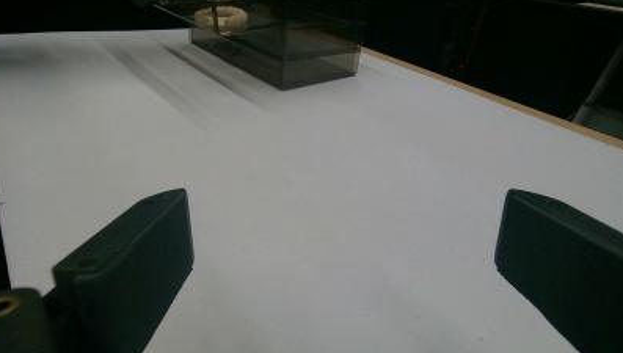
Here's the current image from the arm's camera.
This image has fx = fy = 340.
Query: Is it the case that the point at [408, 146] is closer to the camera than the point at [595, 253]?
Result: no
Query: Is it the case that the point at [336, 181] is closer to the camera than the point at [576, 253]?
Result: no
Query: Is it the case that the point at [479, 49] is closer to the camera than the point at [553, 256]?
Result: no
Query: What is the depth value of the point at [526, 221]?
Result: 8.7 cm
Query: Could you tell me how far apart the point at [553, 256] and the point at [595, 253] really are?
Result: 1.1 cm
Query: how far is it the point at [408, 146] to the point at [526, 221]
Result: 23.4 cm
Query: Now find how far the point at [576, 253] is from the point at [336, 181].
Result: 18.7 cm
